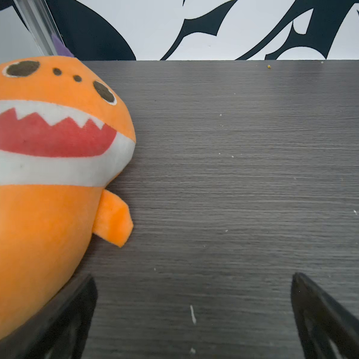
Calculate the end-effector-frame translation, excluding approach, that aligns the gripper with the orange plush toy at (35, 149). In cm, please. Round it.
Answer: 10 cm to the left and 4 cm up in the gripper frame.
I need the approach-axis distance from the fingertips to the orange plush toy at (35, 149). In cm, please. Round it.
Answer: I'd say 6 cm.
